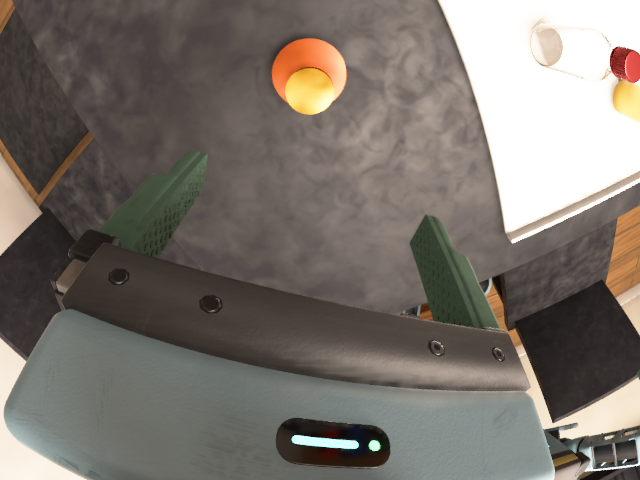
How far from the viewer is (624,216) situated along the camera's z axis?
1.235 metres

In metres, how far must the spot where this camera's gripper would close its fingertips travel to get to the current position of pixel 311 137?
0.222

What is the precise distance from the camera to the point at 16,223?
3.744ft

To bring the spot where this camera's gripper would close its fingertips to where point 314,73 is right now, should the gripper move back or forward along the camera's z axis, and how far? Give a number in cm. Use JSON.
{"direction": "forward", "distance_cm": 12.2}

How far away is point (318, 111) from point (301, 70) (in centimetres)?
4.6

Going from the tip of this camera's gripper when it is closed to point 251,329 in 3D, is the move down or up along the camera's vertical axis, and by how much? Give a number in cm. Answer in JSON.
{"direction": "down", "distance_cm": 3.7}

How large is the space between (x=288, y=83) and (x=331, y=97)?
4.5cm

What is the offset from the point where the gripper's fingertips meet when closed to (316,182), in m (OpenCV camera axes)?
(-0.002, -0.052, 0.233)

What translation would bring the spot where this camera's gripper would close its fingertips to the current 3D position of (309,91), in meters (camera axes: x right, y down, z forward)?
(-0.008, -0.126, 0.133)

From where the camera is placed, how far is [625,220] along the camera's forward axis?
125.0 cm

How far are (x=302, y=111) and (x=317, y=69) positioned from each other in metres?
0.046

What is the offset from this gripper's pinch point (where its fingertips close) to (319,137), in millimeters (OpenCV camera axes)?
(1, -99, 198)

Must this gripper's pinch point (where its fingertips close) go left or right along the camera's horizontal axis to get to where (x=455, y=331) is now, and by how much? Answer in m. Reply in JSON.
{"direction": "right", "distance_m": 0.036}

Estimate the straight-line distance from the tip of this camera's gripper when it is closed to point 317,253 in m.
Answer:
0.303

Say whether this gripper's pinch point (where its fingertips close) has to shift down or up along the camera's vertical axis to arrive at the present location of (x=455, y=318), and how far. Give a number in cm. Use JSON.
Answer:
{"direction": "down", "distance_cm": 4.9}

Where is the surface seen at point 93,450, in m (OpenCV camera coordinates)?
(-0.032, 0.030, 0.029)

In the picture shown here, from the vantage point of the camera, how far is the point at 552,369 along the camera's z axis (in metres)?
0.781

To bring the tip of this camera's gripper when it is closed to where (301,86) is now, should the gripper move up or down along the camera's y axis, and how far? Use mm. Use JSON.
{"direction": "up", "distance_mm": 131}

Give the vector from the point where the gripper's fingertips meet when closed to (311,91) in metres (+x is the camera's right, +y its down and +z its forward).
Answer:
(-0.006, -0.126, 0.133)

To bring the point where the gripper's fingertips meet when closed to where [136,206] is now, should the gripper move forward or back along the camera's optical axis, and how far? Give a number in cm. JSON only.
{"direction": "back", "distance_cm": 6.0}
